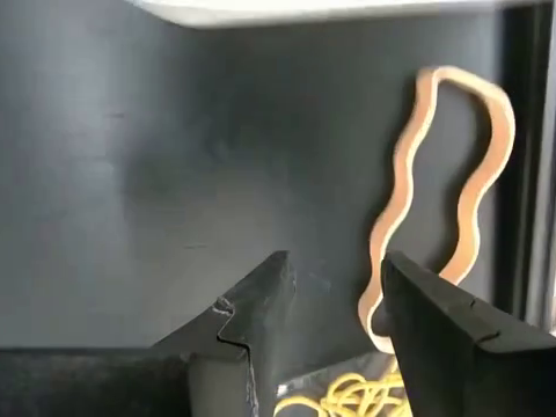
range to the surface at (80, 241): 17 cm
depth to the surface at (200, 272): 19 cm
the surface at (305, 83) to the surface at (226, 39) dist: 4 cm
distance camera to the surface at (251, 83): 17 cm
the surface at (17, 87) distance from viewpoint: 15 cm
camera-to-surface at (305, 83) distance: 17 cm
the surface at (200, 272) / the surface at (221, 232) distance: 2 cm
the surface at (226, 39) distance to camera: 16 cm
